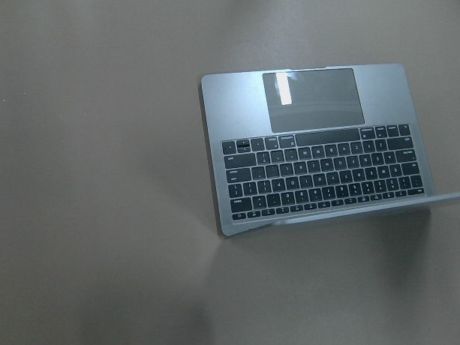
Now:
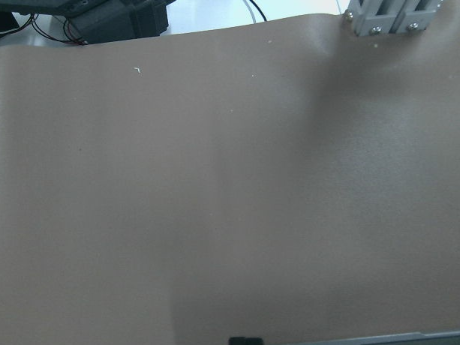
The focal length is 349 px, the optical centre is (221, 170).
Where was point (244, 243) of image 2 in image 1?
[206, 31]
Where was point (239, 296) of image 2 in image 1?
[204, 55]
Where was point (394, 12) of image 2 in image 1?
out of view
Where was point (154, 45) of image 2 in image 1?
out of view
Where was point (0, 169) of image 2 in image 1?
out of view
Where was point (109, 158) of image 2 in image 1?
out of view
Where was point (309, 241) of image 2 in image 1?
[240, 31]
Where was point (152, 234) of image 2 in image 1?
[155, 24]
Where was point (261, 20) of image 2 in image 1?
out of view
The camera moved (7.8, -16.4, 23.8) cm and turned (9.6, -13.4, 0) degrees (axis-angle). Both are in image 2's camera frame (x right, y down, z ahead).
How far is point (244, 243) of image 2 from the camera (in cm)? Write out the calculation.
Match in image 1: (206, 31)
Lens distortion: small
With the camera's turn undone = (206, 31) rotated by (-9.6, 13.4, 0) degrees = (287, 94)
Shift in y = 94 - 243 = -149 px
Pixels from centre = 94 - 170 = -76 px
Depth = (focal length · move down - pixels from centre · move ahead) / shift = (349 · (-16.4) - (-76) · 23.8) / (-149) = (-5723.6 - (-1808.8)) / (-149) = -3914.8 / (-149) = 26.3 cm
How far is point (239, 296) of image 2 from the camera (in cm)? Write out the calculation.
Match in image 1: (204, 55)
Lens distortion: small
With the camera's turn undone = (204, 55) rotated by (-9.6, 13.4, 0) degrees = (286, 116)
Shift in y = 116 - 296 = -180 px
Pixels from centre = 116 - 170 = -54 px
Depth = (focal length · move down - pixels from centre · move ahead) / shift = (349 · (-16.4) - (-54) · 23.8) / (-180) = (-5723.6 - (-1285.2)) / (-180) = -4438.4 / (-180) = 24.7 cm
